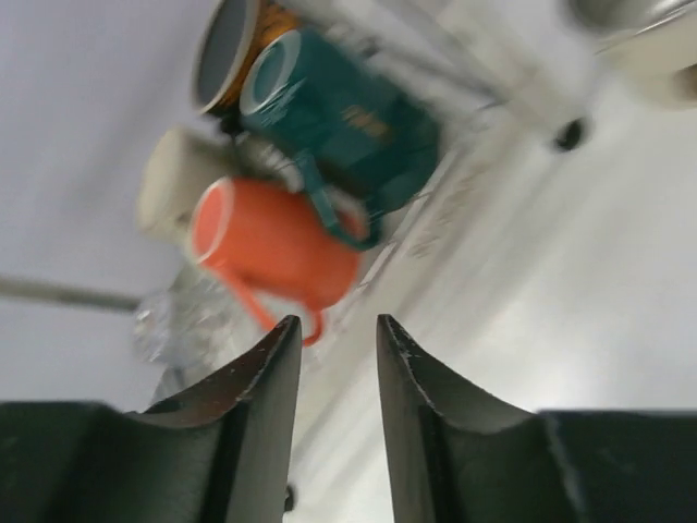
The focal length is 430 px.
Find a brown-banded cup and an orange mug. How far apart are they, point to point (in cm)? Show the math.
Brown-banded cup: pixel (234, 49), depth ≈ 26.9 cm
Orange mug: pixel (272, 245), depth ≈ 28.1 cm
Difference across the image ≈ 12.6 cm
Depth difference = 28.1 - 26.9 = 1.2 cm
Total distance = √(difference across the image² + depth difference²) = √(12.6² + 1.2²) = 12.7 cm
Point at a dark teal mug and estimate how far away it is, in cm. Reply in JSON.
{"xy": [349, 120], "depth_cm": 24.4}
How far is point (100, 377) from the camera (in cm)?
62.8
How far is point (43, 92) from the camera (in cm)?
46.0
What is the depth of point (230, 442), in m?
0.061
